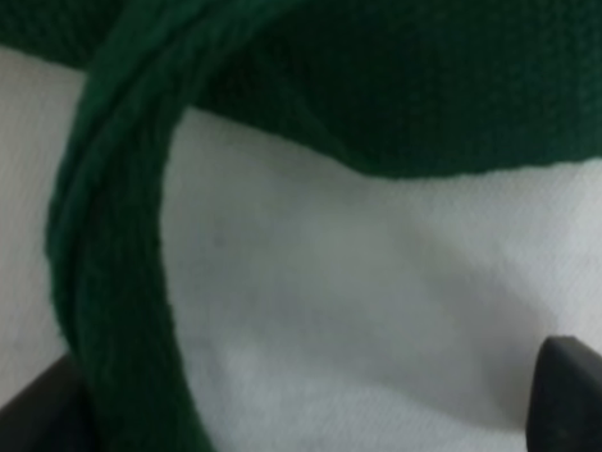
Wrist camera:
### How far is the point at (213,263) from me, looking through this camera?
13.0cm

### Judging from the image, how far is the point at (434,323) from the point at (213,263)?
3.9cm

### How far into the scene is the point at (461,105), counting from the camera?
11.5cm

### Range to the point at (197,333)?
13.3cm

### Find the distance between the point at (465,302) and the point at (461,105).
3.5cm

### Give the depth of the point at (434,323) relative to the camera.
13.3cm

